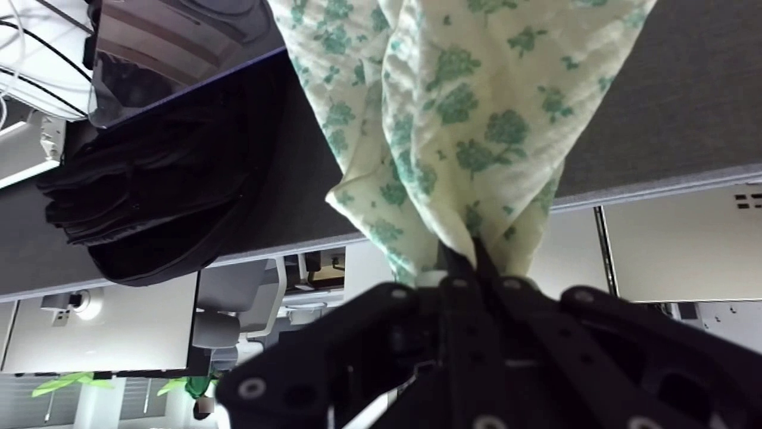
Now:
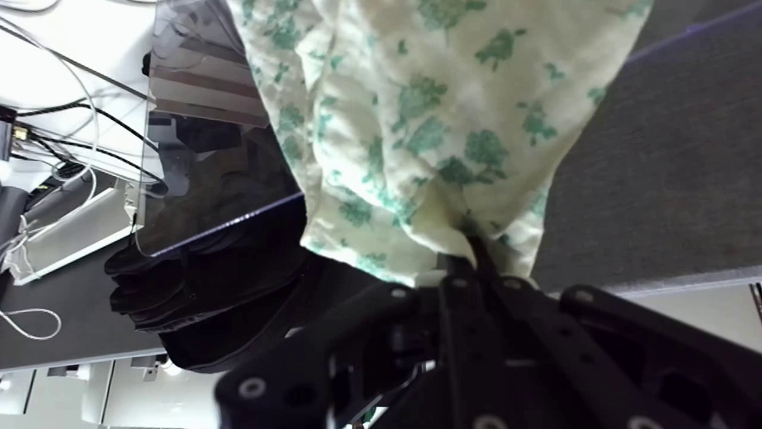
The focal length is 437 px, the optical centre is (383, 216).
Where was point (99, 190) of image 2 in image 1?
[8, 123]
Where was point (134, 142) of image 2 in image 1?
[63, 71]
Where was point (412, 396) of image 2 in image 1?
on the gripper
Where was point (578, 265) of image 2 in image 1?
hidden
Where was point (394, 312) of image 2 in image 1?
on the gripper
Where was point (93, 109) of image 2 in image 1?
[20, 30]
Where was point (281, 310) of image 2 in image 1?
[219, 225]
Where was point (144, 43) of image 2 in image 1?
out of view
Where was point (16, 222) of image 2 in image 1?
out of view
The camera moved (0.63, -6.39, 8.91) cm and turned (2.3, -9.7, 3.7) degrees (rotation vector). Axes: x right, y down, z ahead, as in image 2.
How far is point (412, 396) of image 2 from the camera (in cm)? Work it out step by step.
In image 1: it moves with the camera, so can't triangulate
Depth by eye ≈ 8.8 cm
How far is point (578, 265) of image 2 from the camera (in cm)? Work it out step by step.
In image 1: hidden, so can't triangulate
Depth by eye ≈ 42.5 cm
